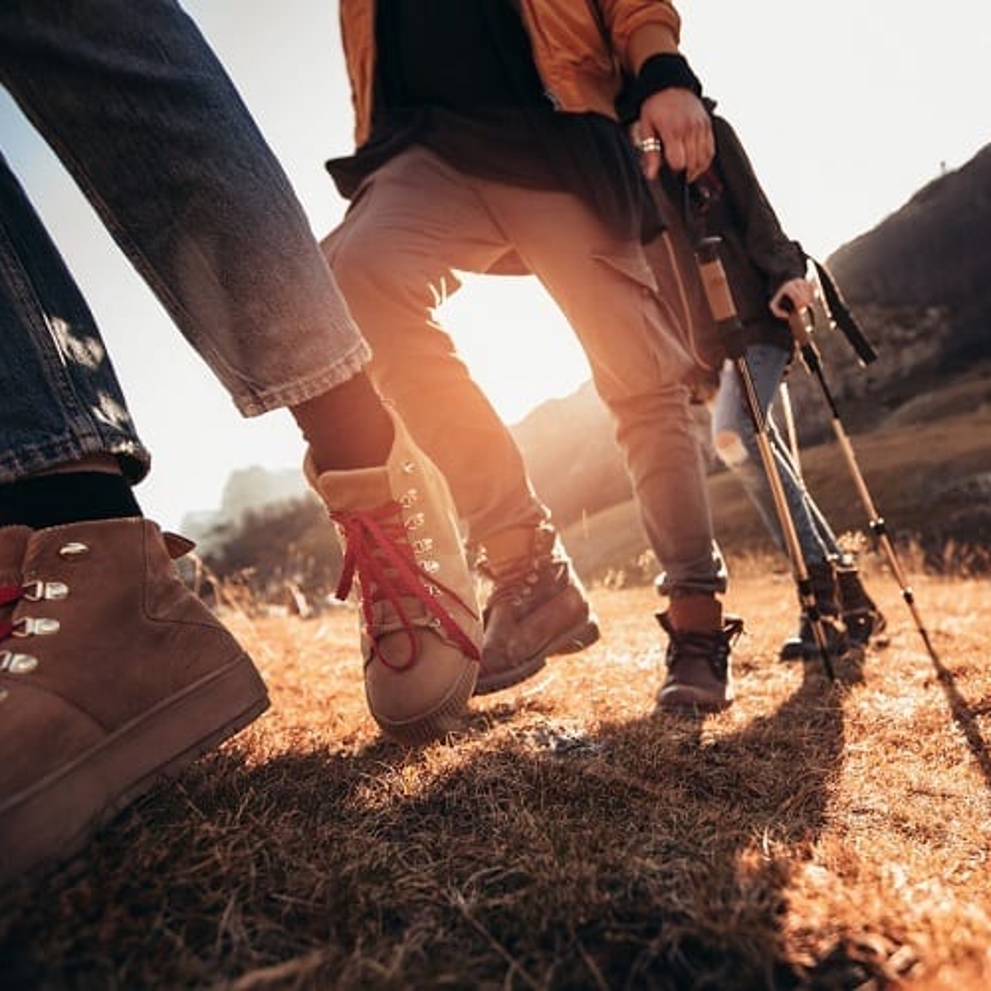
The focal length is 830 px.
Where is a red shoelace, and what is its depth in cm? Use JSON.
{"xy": [391, 575], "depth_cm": 60.1}
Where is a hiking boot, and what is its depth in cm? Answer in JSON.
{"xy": [407, 587], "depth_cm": 59.7}
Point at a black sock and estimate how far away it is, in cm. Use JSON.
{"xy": [60, 500], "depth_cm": 49.9}
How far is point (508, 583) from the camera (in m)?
0.800
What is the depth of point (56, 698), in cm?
45.7
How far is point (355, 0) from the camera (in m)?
0.829
